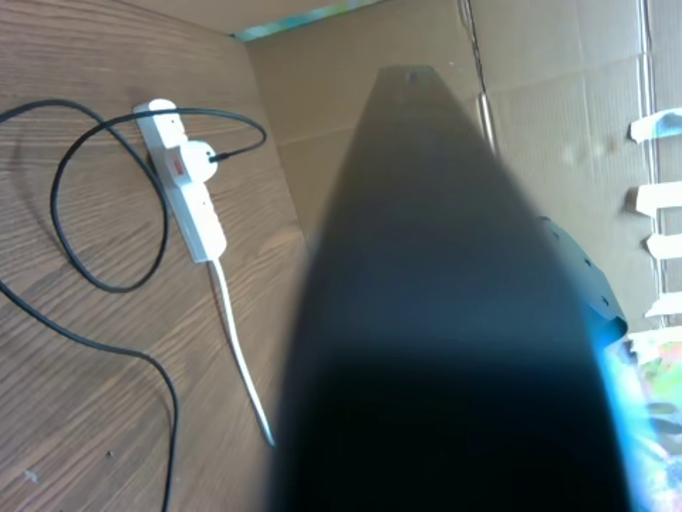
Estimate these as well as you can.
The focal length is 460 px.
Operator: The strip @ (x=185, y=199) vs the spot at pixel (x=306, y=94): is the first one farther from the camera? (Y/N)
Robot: N
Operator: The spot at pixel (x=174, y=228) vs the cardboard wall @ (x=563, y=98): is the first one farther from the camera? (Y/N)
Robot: N
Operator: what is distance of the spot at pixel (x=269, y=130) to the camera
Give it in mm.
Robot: ~989 millimetres
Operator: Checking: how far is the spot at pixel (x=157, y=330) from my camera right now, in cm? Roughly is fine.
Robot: ~53 centimetres
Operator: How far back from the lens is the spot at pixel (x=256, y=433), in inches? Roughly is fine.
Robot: ~27 inches
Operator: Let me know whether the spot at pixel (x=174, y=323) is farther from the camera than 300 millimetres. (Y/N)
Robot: Y
